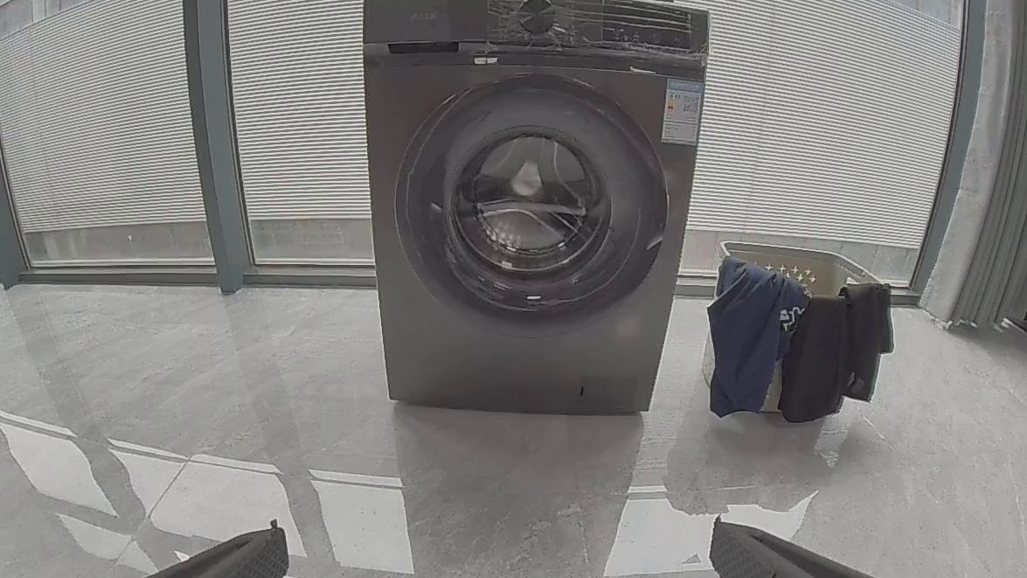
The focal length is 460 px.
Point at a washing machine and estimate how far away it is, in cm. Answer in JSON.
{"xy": [532, 130], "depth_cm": 74.0}
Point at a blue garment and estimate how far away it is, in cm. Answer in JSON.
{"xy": [754, 312], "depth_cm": 84.9}
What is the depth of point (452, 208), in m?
0.81
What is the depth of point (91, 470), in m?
0.75
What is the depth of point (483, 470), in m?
0.86
